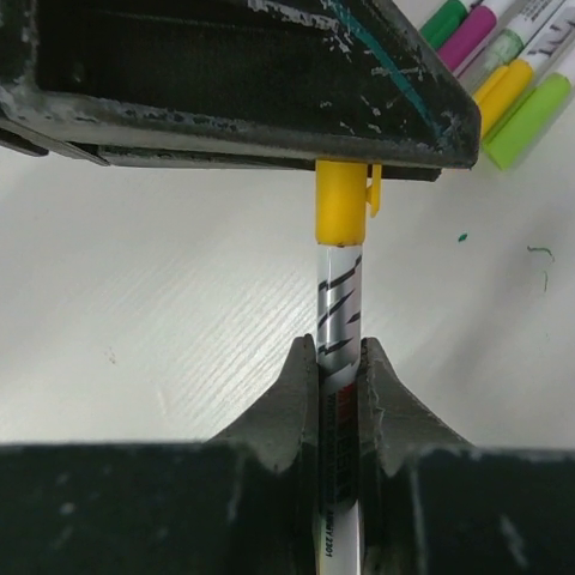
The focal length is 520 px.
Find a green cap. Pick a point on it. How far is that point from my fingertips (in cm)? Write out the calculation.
Where the fingertips would meet: at (341, 347), depth: about 15.0 cm
Green cap: at (513, 137), depth: about 19.8 cm
Forward = object depth - fingertip depth = 19.8 - 15.0 = 4.8 cm
Right of the fingertips: about 6.5 cm
Down from the fingertips: about -7.5 cm
Total distance = sqrt(forward^2 + right^2 + down^2) = sqrt(4.8^2 + 6.5^2 + (-7.5)^2) = 11.0 cm
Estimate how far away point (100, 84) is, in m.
0.081
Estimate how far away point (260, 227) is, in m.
0.228
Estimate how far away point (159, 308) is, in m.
0.234
